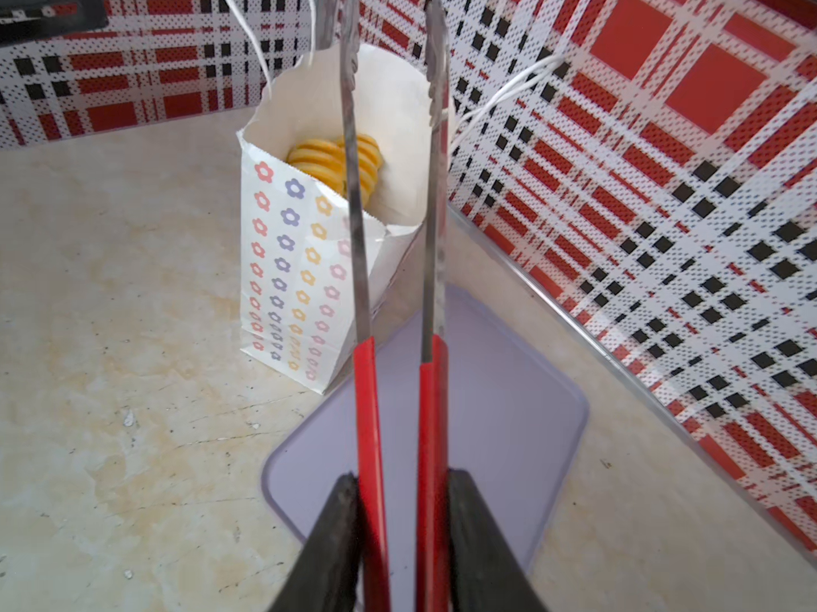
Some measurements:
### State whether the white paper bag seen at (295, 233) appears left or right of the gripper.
Left, that's it.

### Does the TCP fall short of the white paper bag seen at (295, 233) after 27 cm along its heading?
no

